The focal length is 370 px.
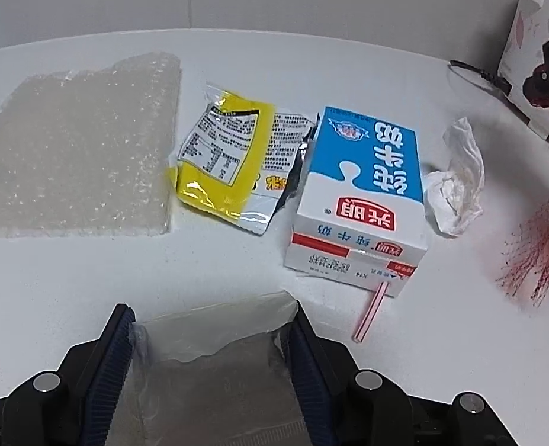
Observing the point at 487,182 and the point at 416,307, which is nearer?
the point at 416,307

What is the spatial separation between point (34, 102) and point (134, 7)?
0.694ft

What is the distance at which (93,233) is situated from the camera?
0.185 m

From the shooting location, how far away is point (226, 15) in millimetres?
423

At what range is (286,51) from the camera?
0.403m

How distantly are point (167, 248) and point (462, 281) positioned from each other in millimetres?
176

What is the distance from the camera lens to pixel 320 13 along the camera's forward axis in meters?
0.439

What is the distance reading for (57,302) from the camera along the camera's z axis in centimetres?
15.3

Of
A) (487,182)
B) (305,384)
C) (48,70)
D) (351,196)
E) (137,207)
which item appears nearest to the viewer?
(305,384)

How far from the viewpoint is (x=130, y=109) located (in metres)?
0.275

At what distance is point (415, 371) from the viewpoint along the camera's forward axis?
15.9 cm

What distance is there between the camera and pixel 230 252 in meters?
0.191

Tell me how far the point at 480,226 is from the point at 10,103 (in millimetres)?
423

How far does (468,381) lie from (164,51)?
0.415 meters

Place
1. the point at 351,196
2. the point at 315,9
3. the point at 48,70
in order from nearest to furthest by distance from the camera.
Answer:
the point at 351,196 < the point at 48,70 < the point at 315,9

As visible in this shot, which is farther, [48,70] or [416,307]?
[48,70]

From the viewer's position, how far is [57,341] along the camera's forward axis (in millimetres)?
139

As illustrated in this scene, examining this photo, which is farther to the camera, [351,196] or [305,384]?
[351,196]

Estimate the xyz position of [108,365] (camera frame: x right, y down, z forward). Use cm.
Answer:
(-4.1, 3.7, 8.0)

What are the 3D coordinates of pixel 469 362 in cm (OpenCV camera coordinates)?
(10.8, 7.2, 16.6)

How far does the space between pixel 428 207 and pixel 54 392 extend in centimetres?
23.6

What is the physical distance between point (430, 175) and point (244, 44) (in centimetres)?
28.8

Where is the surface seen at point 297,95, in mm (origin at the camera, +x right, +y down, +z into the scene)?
(24, -118, 326)
